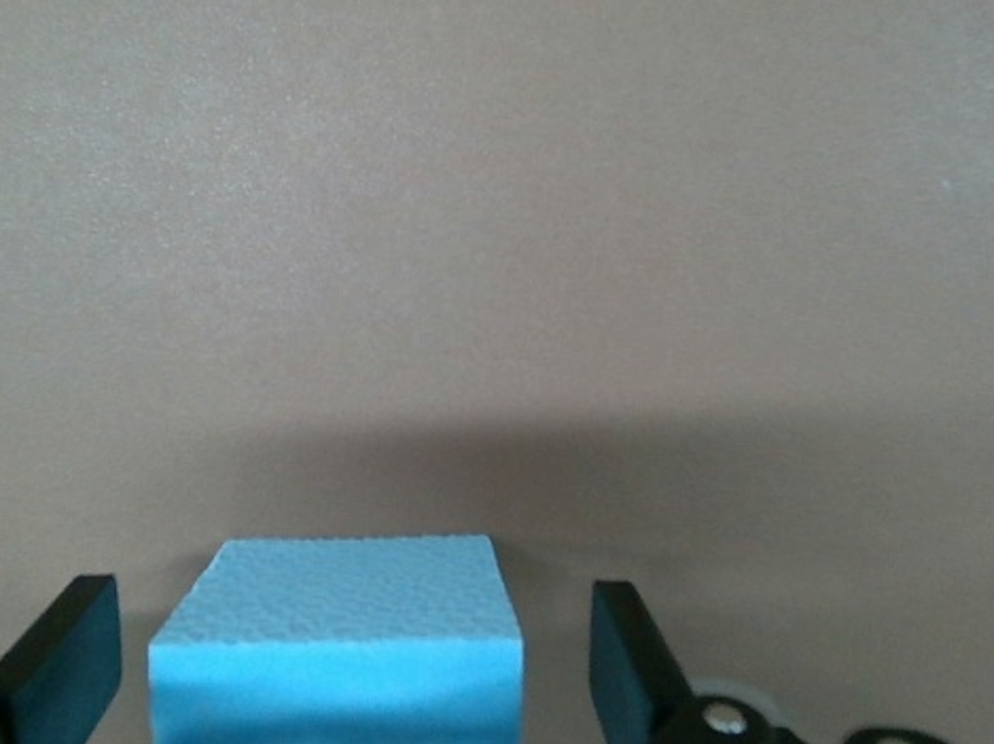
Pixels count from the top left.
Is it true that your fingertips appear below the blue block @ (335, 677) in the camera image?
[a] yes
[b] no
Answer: [b] no
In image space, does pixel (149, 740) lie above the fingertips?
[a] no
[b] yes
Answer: [a] no
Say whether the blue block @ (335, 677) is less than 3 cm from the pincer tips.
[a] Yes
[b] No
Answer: [b] No
